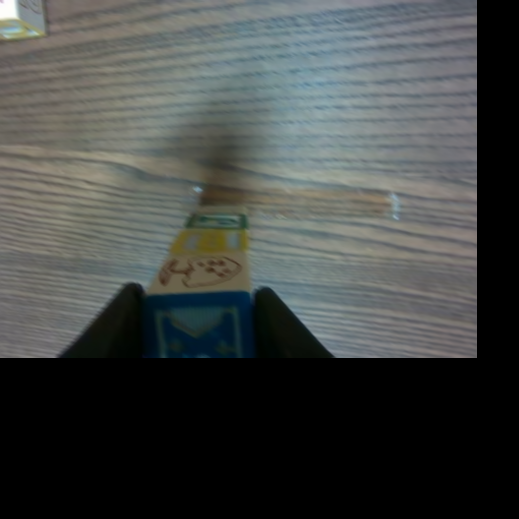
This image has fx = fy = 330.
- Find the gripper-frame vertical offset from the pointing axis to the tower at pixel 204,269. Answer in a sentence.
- Relative to where the jaws point in the wrist view, the tower at pixel 204,269 is 1.0 centimetres up.
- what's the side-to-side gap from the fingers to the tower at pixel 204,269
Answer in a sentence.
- Lining my fingers up with the tower at pixel 204,269 takes a sideways move of 0.1 centimetres left.
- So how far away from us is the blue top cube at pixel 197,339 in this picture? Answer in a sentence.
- From where the picture was taken, the blue top cube at pixel 197,339 is about 7.6 centimetres away.
